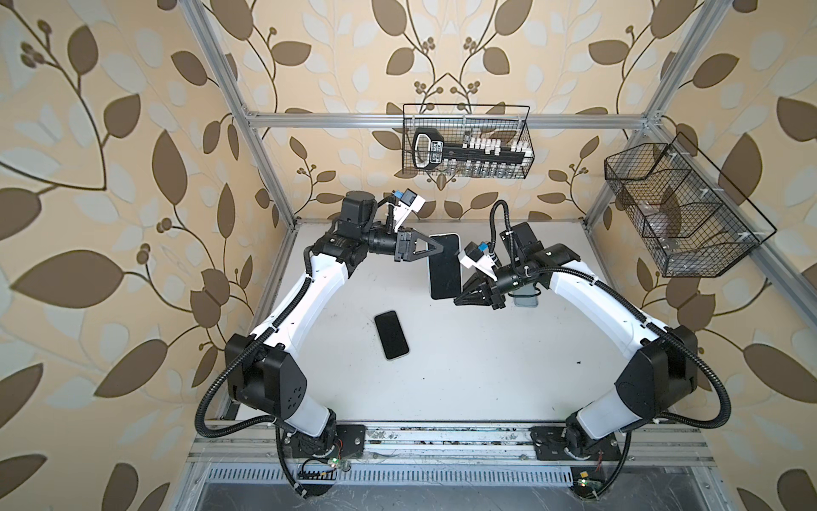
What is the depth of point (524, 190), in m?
1.157
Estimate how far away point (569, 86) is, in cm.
86.8
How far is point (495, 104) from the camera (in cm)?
91.1
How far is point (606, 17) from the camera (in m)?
0.752
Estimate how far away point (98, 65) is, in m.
0.536
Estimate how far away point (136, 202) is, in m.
0.595
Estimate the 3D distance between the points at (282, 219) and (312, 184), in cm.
21.2
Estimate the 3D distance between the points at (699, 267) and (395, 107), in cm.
84.7
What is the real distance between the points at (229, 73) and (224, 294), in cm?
60.4
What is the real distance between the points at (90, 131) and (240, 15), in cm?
45.0
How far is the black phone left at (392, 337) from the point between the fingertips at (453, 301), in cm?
29.1
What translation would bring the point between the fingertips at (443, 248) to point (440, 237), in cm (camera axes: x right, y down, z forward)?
-0.5, -2.4, 0.1
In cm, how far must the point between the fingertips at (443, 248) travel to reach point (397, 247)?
10.5
